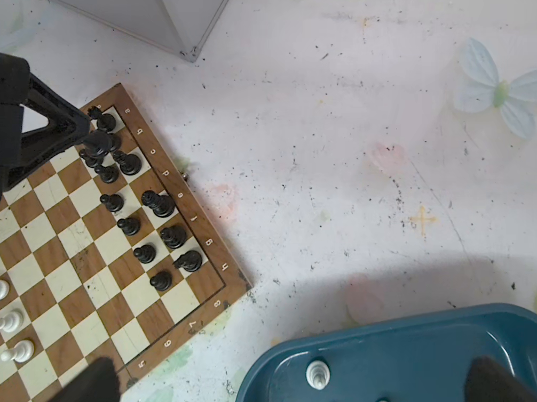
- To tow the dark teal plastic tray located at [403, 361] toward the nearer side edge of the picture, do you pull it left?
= no
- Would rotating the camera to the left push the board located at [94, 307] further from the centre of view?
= no
